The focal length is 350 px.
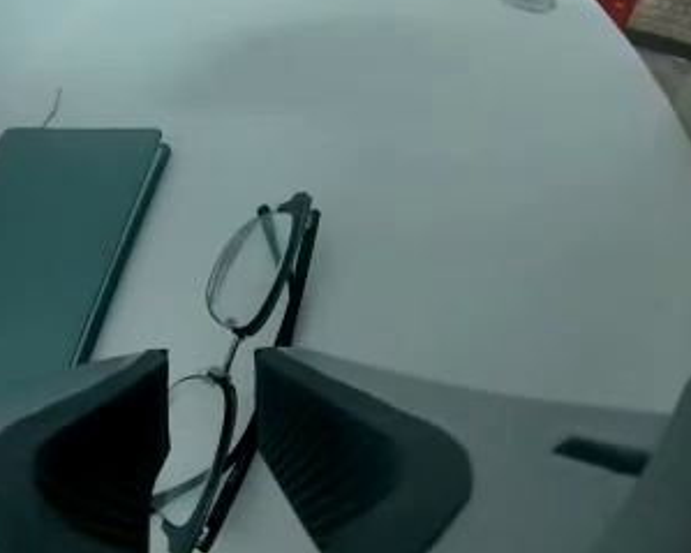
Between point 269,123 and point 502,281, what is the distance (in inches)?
6.19

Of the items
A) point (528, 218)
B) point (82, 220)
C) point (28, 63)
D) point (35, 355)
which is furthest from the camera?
point (28, 63)

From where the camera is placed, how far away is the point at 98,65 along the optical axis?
0.21 metres

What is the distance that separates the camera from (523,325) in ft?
0.57

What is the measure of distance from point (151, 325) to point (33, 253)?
8.6 cm

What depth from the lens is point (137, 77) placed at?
21.0 centimetres

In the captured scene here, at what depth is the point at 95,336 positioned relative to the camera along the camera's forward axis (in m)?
0.15

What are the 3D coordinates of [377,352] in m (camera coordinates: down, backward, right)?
(0.033, -0.164, 0.015)

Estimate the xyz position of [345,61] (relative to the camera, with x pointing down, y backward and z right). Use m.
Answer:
(-0.151, -0.226, 0.009)

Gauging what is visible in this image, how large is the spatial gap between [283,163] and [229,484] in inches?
6.40

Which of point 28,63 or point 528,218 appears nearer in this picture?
point 528,218

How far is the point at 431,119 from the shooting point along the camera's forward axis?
0.693ft

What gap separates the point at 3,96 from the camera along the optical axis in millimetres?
196

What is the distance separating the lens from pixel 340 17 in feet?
0.81

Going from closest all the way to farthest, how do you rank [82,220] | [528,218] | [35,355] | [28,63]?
[35,355] → [82,220] → [528,218] → [28,63]

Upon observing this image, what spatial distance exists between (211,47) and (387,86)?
146mm

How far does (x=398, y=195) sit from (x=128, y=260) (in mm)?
150

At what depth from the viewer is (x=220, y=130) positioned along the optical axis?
0.20m

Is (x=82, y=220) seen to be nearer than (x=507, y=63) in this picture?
Yes

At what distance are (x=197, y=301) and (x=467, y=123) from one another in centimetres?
18.9

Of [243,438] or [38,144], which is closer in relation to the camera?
[243,438]

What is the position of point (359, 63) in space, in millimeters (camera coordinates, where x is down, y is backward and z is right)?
(-148, -226, 19)

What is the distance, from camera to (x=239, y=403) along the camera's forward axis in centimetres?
14.9
